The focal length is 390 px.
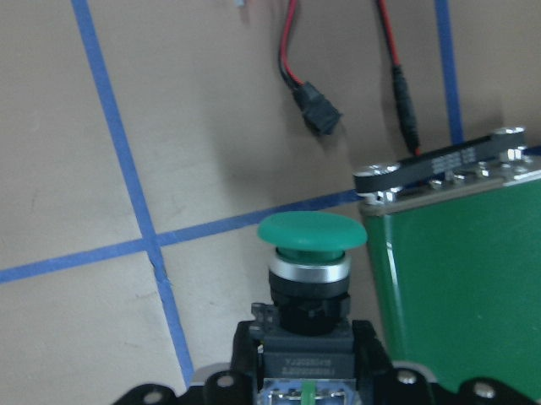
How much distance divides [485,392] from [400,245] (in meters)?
0.133

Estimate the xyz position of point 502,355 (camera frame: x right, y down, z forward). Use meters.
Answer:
(0.146, 0.097, 0.249)

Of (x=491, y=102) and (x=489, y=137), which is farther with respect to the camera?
(x=491, y=102)

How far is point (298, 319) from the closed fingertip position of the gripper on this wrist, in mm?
33

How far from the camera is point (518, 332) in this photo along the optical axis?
0.247 metres

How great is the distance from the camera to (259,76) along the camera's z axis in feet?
0.904

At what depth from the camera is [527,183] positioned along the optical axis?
0.231 metres

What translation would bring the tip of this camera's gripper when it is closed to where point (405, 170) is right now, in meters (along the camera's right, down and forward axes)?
(0.064, -0.077, 0.065)

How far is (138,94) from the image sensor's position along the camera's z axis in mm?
271

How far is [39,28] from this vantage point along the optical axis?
0.258 meters

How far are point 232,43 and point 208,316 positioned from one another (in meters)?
0.203

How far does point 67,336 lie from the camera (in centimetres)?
29.8

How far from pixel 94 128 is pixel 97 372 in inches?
7.39

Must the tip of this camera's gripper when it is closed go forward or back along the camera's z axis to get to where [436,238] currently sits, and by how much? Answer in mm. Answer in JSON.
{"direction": "forward", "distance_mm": 71}

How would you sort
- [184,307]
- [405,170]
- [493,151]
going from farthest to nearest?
[184,307] → [493,151] → [405,170]

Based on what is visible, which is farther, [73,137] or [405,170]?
[73,137]

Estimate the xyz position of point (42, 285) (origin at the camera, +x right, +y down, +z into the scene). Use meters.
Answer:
(-0.170, 0.061, 0.290)

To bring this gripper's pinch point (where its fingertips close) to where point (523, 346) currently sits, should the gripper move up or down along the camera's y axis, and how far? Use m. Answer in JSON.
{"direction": "down", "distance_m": 0.034}

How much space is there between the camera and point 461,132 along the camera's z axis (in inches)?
11.59

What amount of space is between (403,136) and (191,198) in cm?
16.3

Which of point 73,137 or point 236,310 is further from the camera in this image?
point 236,310

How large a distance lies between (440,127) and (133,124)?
22.4 cm

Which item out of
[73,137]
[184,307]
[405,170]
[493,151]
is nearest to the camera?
[405,170]

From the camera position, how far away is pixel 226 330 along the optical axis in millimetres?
308

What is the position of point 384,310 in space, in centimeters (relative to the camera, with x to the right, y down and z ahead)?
(7.0, 6.7, 24.5)

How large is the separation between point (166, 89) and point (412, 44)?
177 mm

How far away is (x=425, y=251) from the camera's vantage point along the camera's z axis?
23.2 cm
